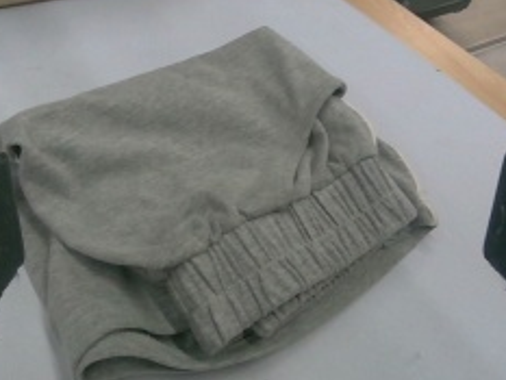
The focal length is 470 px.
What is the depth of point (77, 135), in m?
0.264
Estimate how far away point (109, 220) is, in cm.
24.6
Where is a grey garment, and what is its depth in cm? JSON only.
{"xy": [220, 205], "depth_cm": 23.4}
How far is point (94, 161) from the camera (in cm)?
26.2
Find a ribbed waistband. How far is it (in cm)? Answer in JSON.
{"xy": [246, 285], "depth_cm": 21.7}
